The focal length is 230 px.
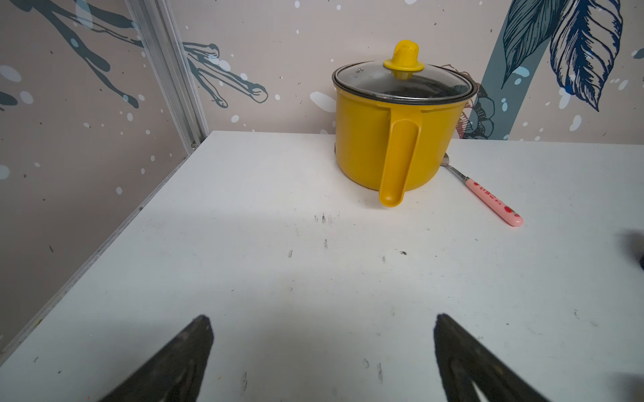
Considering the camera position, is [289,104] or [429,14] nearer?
[429,14]

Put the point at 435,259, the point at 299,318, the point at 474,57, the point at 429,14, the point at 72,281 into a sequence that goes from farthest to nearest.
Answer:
the point at 474,57 > the point at 429,14 > the point at 72,281 > the point at 435,259 > the point at 299,318

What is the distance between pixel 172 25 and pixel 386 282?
0.49 meters

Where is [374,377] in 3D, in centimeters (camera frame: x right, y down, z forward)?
(3.9, 12.3, 16.4)

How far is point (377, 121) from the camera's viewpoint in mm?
246

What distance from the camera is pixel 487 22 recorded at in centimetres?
35.7

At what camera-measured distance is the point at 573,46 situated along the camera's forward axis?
368 mm

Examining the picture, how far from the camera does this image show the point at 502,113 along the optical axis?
433 millimetres

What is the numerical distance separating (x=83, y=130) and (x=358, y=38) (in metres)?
0.41

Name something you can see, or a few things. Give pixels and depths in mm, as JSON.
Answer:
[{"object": "pink-handled spoon", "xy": [488, 198], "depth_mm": 291}, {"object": "yellow pot", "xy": [393, 139], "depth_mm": 220}]

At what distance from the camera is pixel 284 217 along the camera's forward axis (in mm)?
281

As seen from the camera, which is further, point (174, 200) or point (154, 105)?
point (154, 105)

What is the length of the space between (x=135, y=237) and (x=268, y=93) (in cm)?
31.1

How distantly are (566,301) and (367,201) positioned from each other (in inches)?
8.07

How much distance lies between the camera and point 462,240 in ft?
0.84

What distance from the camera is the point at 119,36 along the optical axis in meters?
0.32

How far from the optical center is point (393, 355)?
0.573 feet

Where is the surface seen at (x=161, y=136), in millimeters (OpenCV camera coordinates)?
(-286, -101, 408)
